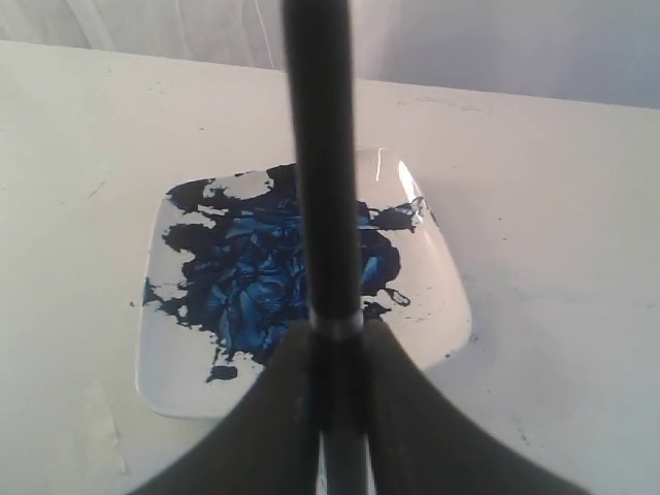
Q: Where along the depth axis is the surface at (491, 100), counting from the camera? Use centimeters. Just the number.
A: 58
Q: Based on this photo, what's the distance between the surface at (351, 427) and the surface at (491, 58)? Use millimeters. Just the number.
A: 615
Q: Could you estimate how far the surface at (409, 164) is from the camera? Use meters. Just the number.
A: 0.52
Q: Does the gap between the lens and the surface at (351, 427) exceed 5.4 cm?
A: Yep.
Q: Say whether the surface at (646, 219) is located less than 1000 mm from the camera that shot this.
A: Yep.
